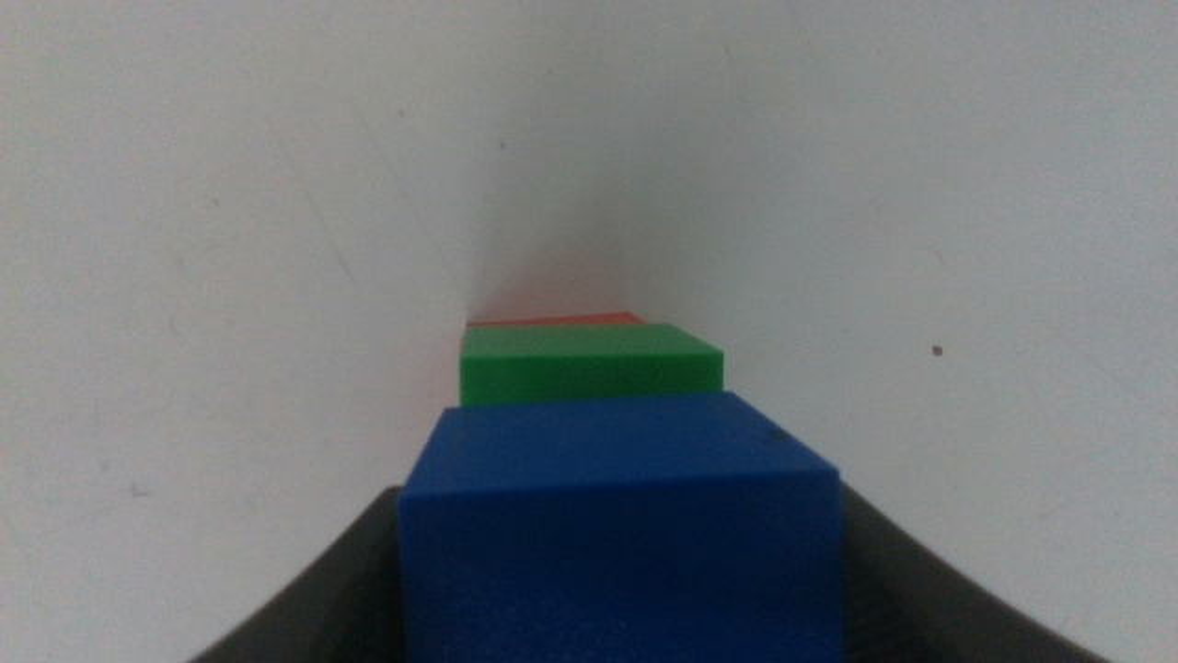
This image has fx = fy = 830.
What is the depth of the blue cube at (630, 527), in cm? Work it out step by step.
Physical size ~ 5.4 cm
Edge pixels: (398, 527), (842, 527)
Size in the image = 842 - 398 = 444 px
Depth = focal length * physical size / size in the image = 830 * 5.4 / 444 = 10.1 cm
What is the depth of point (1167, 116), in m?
0.266
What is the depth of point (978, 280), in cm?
26.5
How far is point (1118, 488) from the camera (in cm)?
27.9
